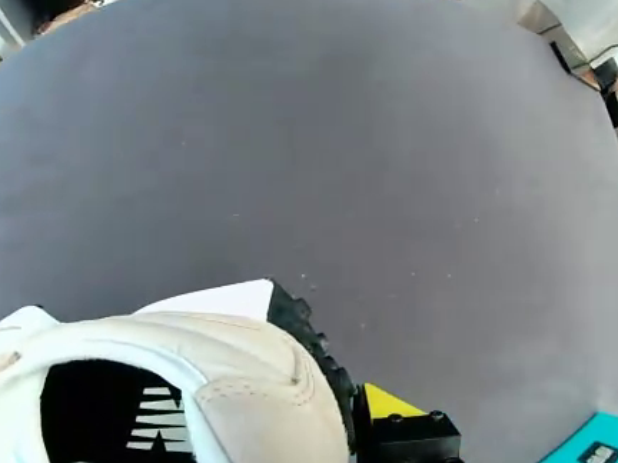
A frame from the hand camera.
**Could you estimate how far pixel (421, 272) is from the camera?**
225 millimetres

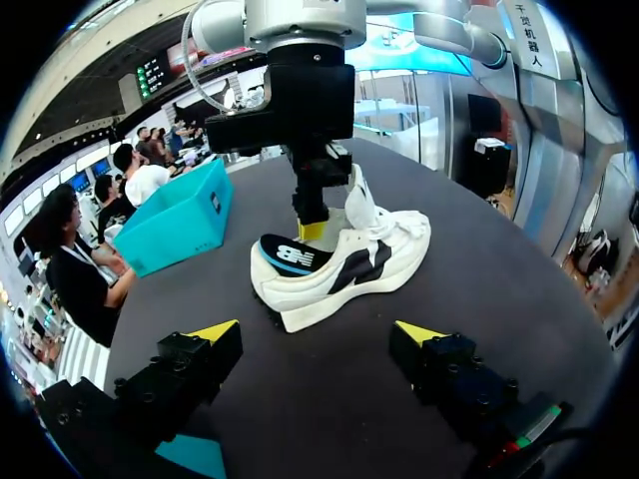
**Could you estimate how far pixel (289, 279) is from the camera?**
228 millimetres

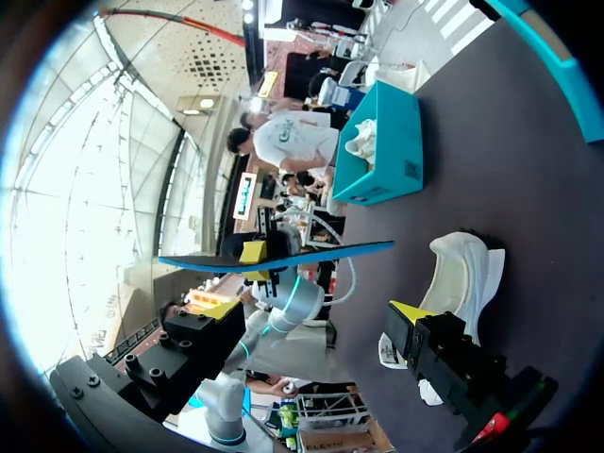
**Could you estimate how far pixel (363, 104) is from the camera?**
529 millimetres

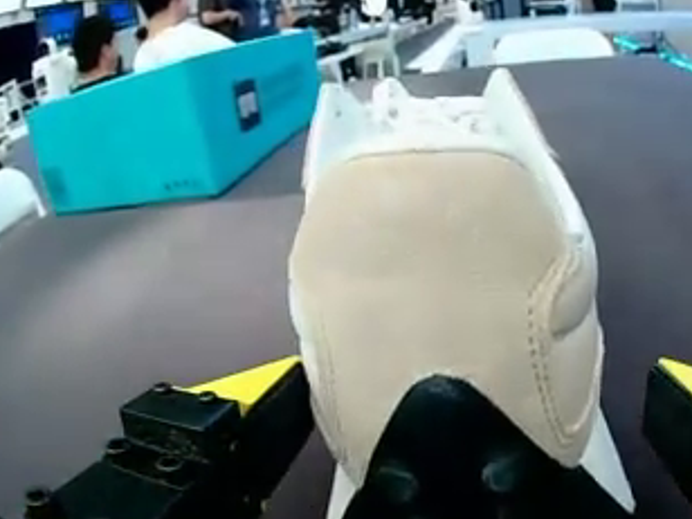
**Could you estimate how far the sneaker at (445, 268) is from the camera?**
93 millimetres

